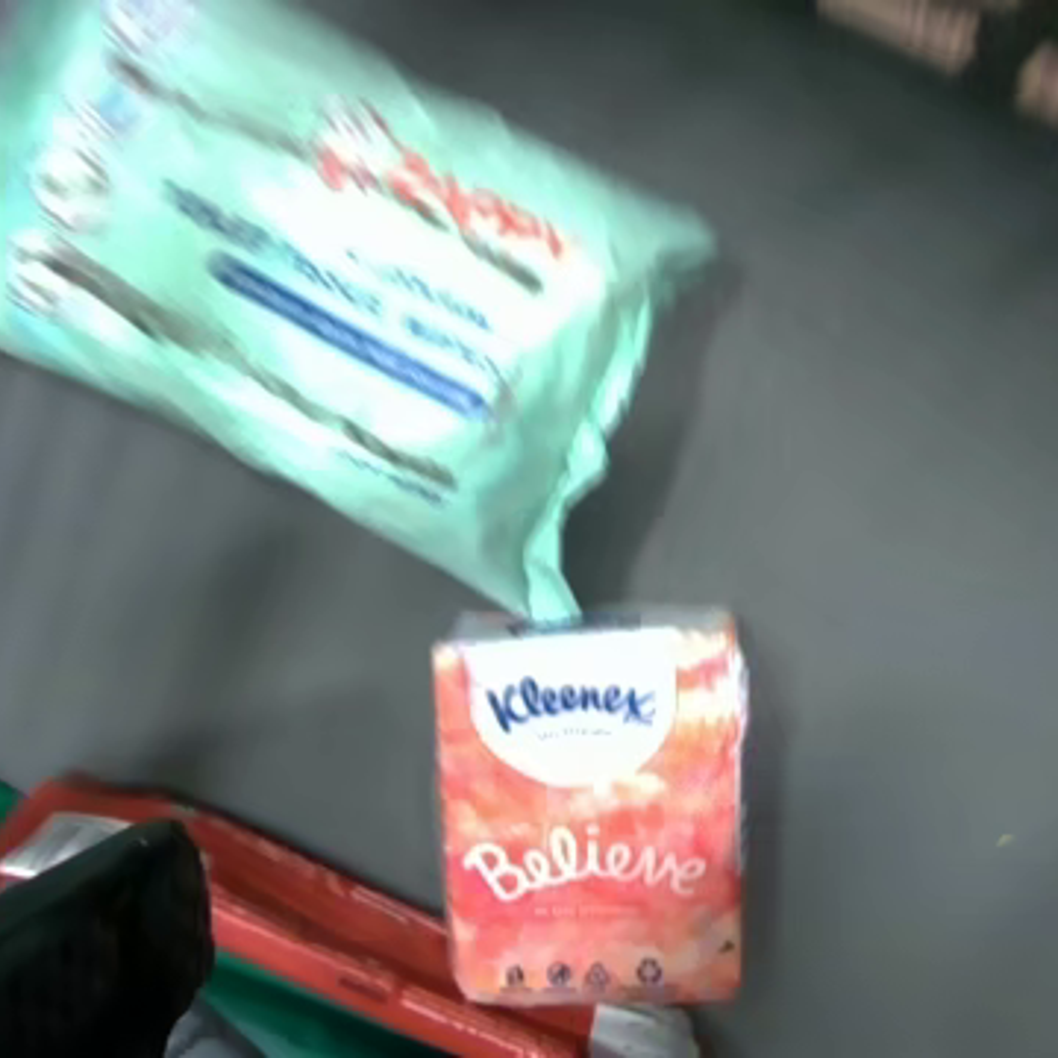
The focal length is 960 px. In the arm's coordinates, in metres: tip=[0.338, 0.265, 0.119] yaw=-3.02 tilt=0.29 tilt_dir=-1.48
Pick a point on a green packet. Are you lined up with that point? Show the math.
Green packet: at (268, 239)
Spot straight below the gripper: (658, 653)
Error right in the image ≈ -0.062 m
Error up in the image ≈ 0.069 m
Image right, in the arm's axes = (cos(yaw), sin(yaw)) = (cos(-3.02), sin(-3.02)) = (-0.993, -0.121)
Image up, in the arm's axes = (-sin(yaw), cos(yaw)) = (0.121, -0.993)
Move = error right × image right + error up × image up = -0.062 × (-0.993, -0.121) + 0.069 × (0.121, -0.993) = (0.070, -0.061) m
Goal = tip + move = (0.338, 0.265) + (0.070, -0.061) = (0.408, 0.204) m
Distance to move = √(0.070² + (-0.061)²) = 0.093 m
Lined up (within 0.02 m)? 0.093 ≥ 0.02, so no
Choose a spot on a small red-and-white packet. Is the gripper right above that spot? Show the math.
Small red-and-white packet: at (595, 709)
Spot straight below the gripper: (658, 653)
Error right in the image ≈ -0.011 m
Error up in the image ≈ -0.011 m
Image right, in the arm's axes = (cos(yaw), sin(yaw)) = (cos(-3.02), sin(-3.02)) = (-0.993, -0.121)
Image up, in the arm's axes = (-sin(yaw), cos(yaw)) = (0.121, -0.993)
Move = error right × image right + error up × image up = -0.011 × (-0.993, -0.121) + (-0.011) × (0.121, -0.993) = (0.010, 0.012) m
Goal = tip + move = (0.338, 0.265) + (0.010, 0.012) = (0.348, 0.277) m
Distance to move = √(0.010² + 0.012²) = 0.016 m
Lined up (within 0.02 m)? 0.016 < 0.02, so yes
